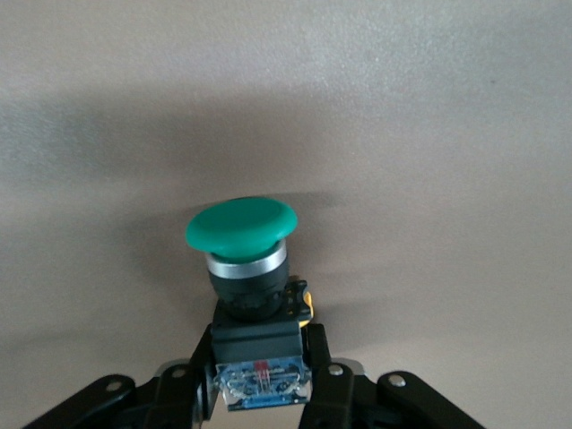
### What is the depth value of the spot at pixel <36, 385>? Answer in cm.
15.9 cm

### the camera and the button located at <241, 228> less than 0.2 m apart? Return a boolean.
True

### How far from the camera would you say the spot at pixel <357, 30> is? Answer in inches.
4.7 in

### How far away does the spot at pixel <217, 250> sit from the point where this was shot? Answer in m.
0.113 m

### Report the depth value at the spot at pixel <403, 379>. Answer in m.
0.107 m

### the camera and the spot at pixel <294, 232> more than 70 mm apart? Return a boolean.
True

